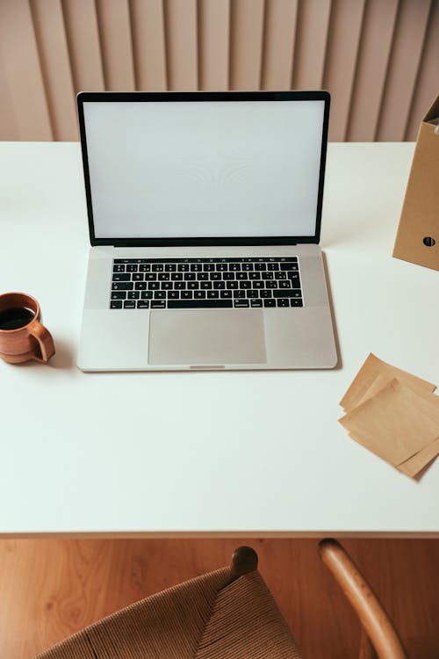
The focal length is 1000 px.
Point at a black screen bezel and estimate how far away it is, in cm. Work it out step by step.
Pixel: (200, 97)
Opposite edges: (82, 157), (325, 164)
Span in the image = √((325 − 82)² + (164 − 157)²) = 243 px
True span ≈ 33.6 cm
Distance = focal length × true span / span in the image = 1000 × 33.6 / 243 = 138.3 cm
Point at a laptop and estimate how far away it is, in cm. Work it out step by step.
Pixel: (204, 231)
Opposite edges: (201, 91), (212, 368)
Span in the image = √((212 − 201)² + (368 − 91)²) = 277 px
True span ≈ 39.4 cm
Distance = focal length × true span / span in the image = 1000 × 39.4 / 277 = 142.2 cm
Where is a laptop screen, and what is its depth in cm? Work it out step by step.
Pixel: (203, 166)
Opposite edges: (85, 166), (322, 166)
Span in the image = 322 − 85 = 237 px
True span ≈ 33.9 cm
Distance = focal length × true span / span in the image = 1000 × 33.9 / 237 = 143.0 cm
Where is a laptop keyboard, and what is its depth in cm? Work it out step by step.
Pixel: (206, 283)
Opposite edges: (111, 283), (299, 281)
Span in the image = √((299 − 111)² + (283 − 281)²) = 188 px
True span ≈ 27.0 cm
Distance = focal length × true span / span in the image = 1000 × 27.0 / 188 = 143.6 cm
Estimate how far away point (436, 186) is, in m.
1.424
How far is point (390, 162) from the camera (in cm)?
170.0
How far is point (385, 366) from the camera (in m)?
1.369
